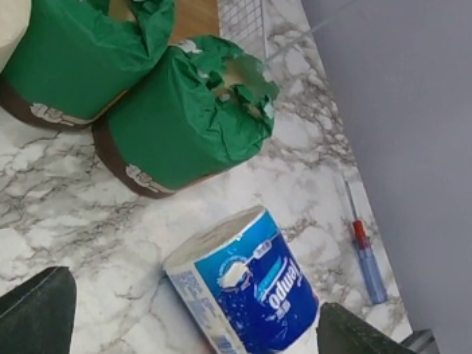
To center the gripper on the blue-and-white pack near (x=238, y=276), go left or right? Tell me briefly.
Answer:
Hmm, right.
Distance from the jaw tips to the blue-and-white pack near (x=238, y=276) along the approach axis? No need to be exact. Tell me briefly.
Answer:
About 0.18 m.
